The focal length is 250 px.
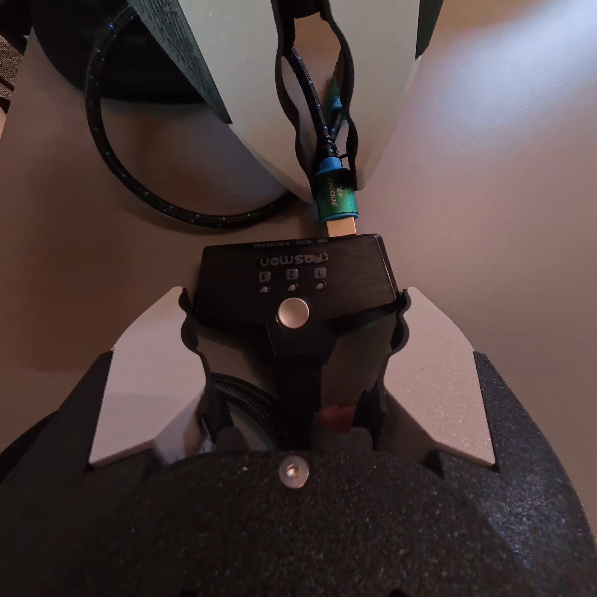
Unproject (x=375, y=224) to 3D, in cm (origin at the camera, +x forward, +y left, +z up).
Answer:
(14.6, -4.5, 4.3)

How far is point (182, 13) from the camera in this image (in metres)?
0.08

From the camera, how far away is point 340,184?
12.9cm

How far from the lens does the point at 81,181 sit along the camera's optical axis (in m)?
0.15

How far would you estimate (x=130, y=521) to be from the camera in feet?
0.14

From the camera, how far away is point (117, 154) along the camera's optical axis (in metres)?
0.15

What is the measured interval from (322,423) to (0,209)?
8.40 inches

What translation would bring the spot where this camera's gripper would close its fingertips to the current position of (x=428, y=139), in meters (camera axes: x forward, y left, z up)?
(0.007, -0.080, 0.088)

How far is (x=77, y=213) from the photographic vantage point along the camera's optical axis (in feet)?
0.47

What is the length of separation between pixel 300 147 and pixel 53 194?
147mm

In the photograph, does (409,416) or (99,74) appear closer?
(409,416)

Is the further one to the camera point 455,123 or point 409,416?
point 455,123

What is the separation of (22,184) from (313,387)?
20.2 cm

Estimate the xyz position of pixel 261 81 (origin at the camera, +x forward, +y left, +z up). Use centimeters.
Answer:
(8.9, 1.3, 7.7)

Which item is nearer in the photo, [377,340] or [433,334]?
[433,334]

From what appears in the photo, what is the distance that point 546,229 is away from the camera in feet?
0.48

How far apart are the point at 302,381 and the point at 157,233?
0.12m

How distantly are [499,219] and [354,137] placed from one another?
10.3cm

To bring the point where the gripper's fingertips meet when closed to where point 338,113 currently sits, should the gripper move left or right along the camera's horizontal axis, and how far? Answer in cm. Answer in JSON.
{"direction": "right", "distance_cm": 2.5}

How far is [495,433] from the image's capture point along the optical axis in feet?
0.20

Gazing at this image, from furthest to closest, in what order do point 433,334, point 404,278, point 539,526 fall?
point 404,278 → point 433,334 → point 539,526

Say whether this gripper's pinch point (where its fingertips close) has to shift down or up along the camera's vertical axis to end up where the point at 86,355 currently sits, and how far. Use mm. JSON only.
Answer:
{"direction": "down", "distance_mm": 39}

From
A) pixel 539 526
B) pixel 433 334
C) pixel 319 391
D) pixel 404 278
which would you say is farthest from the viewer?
pixel 404 278

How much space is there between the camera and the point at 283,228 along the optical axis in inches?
5.72

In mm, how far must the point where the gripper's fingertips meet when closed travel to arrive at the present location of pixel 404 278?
62

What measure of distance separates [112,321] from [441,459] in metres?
0.16

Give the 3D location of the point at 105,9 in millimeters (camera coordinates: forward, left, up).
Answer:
(135, 105, 157)
